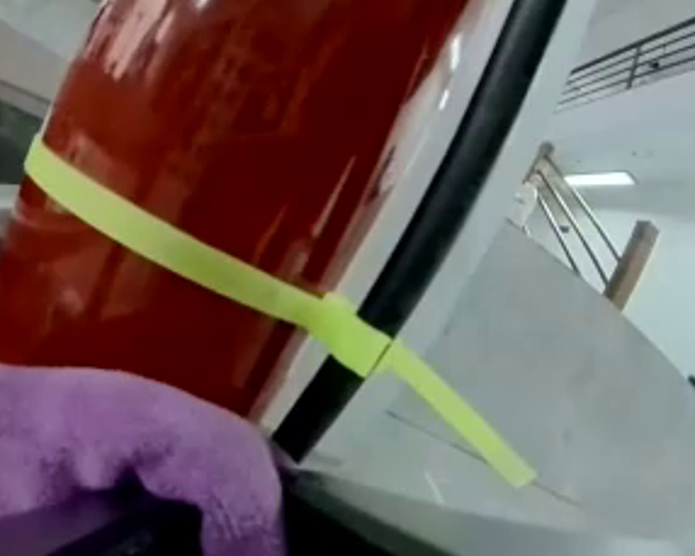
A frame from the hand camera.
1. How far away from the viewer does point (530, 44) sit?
Point (530, 44) sits about 3.5 in away.
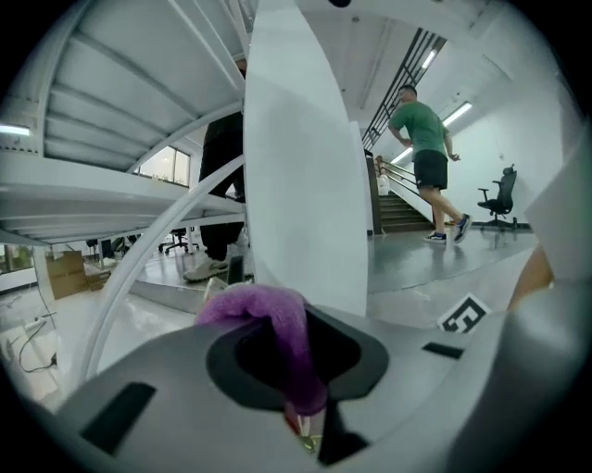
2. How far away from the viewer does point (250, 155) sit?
Point (250, 155) sits about 9.6 in away.
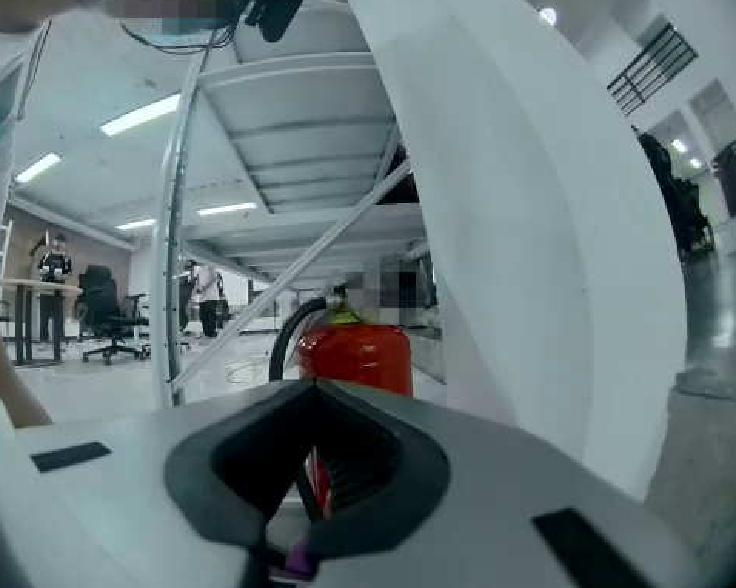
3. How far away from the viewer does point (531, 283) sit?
Point (531, 283) sits about 6.6 in away.
